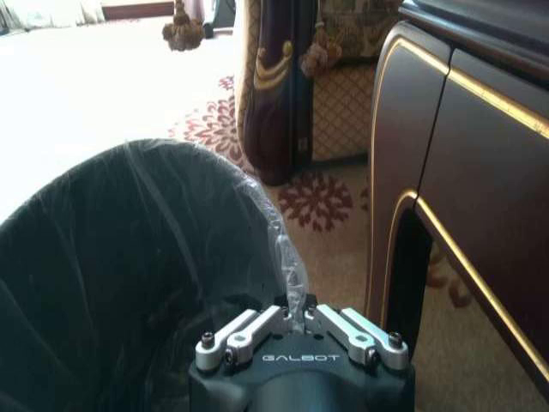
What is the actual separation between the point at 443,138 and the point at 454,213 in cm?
4.7

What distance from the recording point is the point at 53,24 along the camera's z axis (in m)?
2.53

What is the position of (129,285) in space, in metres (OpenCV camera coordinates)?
(-0.134, 0.049, 0.252)

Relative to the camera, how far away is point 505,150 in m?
0.18

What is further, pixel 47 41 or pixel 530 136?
pixel 47 41

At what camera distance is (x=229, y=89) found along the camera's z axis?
1385 millimetres

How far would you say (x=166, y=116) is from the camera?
3.941 ft

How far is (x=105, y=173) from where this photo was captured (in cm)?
22.1

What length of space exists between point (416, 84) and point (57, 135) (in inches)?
53.51

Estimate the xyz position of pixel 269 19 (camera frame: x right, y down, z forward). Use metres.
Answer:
(-0.018, -0.336, 0.646)

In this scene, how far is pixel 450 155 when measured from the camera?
0.22m

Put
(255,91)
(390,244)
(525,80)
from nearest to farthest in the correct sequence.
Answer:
(525,80), (390,244), (255,91)

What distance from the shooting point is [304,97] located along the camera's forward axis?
73.7 cm

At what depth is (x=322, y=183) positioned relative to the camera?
85.7 centimetres

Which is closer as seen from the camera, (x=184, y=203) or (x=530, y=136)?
(x=530, y=136)

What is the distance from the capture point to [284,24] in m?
0.65

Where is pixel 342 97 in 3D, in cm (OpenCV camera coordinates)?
(17.8, -23.6, 76.3)

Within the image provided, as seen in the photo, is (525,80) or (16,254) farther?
(16,254)

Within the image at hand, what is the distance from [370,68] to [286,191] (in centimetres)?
33.6

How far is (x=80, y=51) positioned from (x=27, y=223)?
90.82 inches

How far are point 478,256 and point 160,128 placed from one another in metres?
1.15

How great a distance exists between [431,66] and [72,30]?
3.12 metres

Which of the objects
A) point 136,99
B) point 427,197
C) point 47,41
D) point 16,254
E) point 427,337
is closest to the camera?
point 16,254
